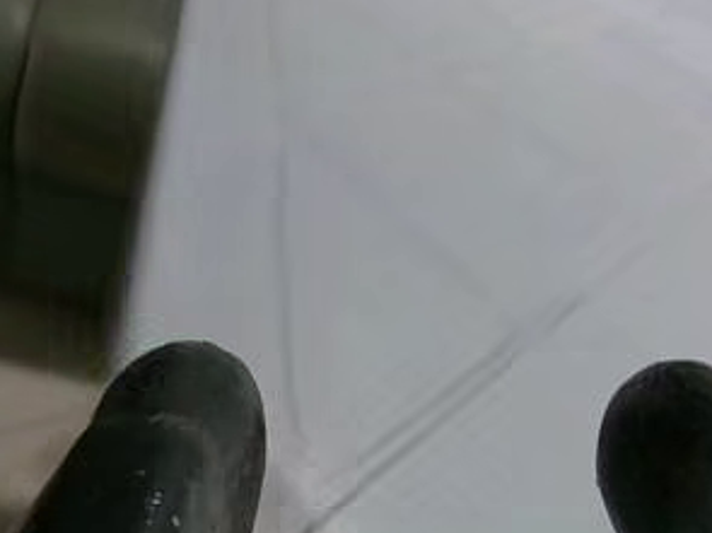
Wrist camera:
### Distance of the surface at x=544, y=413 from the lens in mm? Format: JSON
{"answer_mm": 226}

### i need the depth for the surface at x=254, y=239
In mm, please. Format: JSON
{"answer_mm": 241}

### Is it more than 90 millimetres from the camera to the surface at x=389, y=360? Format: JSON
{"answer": true}

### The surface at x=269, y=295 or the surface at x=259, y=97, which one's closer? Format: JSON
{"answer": "surface at x=269, y=295"}

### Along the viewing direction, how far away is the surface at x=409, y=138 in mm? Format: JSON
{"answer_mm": 330}

